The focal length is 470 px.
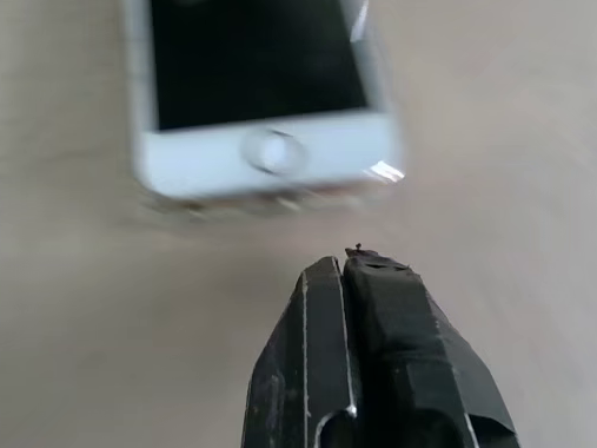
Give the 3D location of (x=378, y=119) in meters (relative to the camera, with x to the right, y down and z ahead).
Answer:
(0.019, -0.025, 0.112)

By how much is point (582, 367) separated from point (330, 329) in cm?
8.3

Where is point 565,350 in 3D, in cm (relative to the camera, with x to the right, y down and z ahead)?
(6.7, 3.2, 11.4)

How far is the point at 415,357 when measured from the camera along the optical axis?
0.198 ft

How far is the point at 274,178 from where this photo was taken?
104mm

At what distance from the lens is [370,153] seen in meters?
0.11

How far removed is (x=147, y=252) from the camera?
10.9 cm

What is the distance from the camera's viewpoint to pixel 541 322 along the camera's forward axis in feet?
0.38

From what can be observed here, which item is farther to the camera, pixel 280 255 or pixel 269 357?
pixel 280 255

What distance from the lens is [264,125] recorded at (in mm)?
107

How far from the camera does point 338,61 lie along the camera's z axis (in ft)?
0.38

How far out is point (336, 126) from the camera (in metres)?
0.11

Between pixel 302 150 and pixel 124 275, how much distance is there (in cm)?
5.0

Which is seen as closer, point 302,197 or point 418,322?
point 418,322

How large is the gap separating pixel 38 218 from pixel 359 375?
0.09 m

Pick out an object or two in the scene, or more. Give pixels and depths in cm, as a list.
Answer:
- round home button (274,150): 10.5 cm
